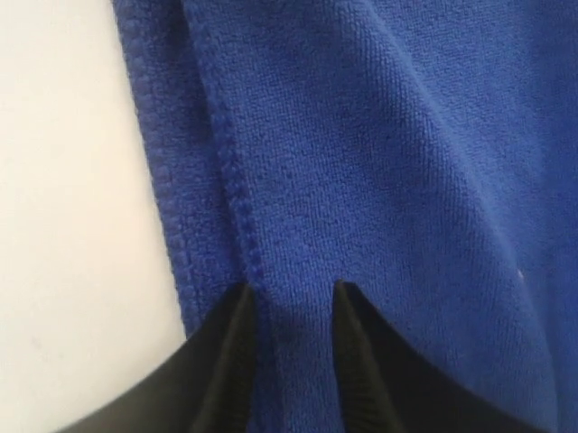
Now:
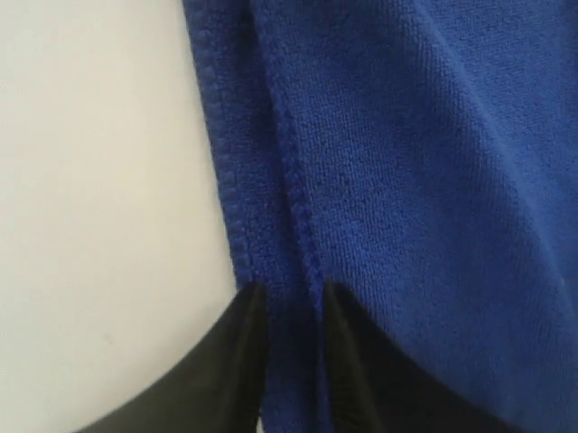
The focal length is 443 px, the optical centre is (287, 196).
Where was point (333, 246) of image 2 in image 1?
[277, 242]
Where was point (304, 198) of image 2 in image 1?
[244, 193]
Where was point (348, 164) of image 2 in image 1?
[290, 157]
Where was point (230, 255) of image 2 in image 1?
[167, 254]
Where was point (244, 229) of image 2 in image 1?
[180, 226]
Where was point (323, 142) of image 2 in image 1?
[263, 135]
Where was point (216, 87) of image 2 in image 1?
[146, 78]
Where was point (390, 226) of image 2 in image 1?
[337, 221]
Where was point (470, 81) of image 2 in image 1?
[416, 71]
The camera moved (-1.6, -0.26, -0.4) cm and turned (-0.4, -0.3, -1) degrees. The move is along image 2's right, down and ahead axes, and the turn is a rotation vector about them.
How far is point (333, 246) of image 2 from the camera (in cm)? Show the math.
Match in image 1: (277, 242)
Lens distortion: small
With the camera's turn undone = (277, 242) rotated by (0.4, 0.3, 1) degrees = (279, 239)
Disparity in x = 279 - 333 = -54 px
Pixels from centre = 279 - 287 = -8 px
Depth = (focal length · move right - pixels from centre · move ahead) / disparity = (443 · (-1.6) - (-8) · (-0.4)) / (-54) = (-708.8 - 3.2) / (-54) = -712 / (-54) = 13.2 cm
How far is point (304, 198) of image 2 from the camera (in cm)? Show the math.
Match in image 1: (244, 193)
Lens distortion: small
With the camera's turn undone = (244, 193) rotated by (0.4, 0.3, 1) degrees = (246, 189)
Disparity in x = 246 - 304 = -58 px
Pixels from centre = 246 - 287 = -41 px
Depth = (focal length · move right - pixels from centre · move ahead) / disparity = (443 · (-1.6) - (-41) · (-0.4)) / (-58) = (-708.8 - 16.4) / (-58) = -725.2 / (-58) = 12.5 cm
